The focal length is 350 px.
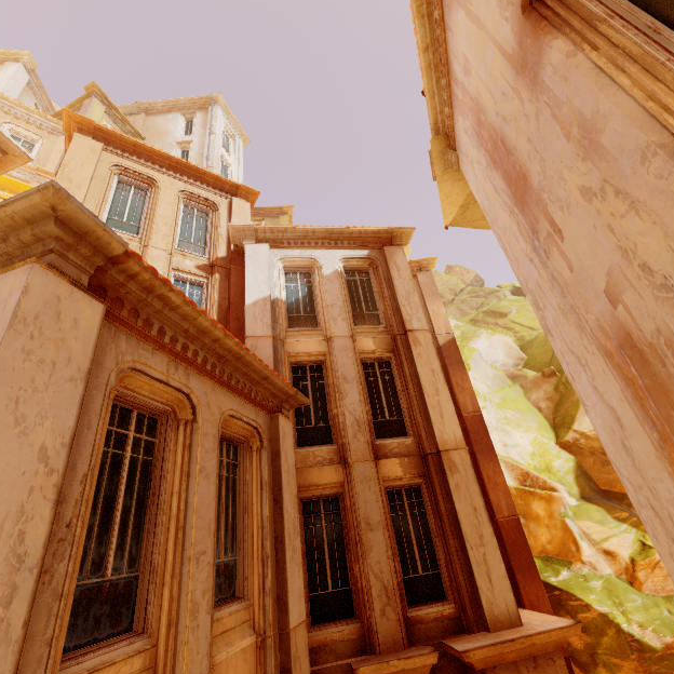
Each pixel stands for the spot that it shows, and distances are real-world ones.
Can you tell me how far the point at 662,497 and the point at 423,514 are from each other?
209 inches

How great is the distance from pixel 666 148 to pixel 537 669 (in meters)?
9.43

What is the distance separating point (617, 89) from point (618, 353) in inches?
130

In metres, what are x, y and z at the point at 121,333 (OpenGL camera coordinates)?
(-2.72, 0.05, -4.35)

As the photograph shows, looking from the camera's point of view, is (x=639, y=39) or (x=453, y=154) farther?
(x=453, y=154)

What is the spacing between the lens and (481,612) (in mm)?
7725

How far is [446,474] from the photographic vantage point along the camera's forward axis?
9041mm

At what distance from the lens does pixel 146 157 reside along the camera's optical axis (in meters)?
13.2

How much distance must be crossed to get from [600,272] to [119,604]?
23.8 ft

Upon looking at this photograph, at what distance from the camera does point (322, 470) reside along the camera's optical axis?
9.01 meters

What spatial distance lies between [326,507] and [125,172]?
43.7 ft

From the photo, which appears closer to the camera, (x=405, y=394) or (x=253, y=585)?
(x=253, y=585)

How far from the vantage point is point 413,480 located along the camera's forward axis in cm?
930

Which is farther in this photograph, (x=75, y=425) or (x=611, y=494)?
(x=611, y=494)

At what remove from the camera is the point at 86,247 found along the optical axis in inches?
147

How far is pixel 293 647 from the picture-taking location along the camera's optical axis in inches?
231

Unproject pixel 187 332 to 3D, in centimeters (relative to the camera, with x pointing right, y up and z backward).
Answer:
(-231, 7, -533)

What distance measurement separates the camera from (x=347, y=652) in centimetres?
720

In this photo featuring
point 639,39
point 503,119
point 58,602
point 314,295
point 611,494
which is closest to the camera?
point 58,602

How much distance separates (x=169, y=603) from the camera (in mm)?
4160

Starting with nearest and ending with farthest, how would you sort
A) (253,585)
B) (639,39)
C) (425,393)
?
(639,39), (253,585), (425,393)

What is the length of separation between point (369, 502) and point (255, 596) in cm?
356

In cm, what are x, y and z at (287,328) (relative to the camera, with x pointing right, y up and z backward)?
(-160, 26, -1125)
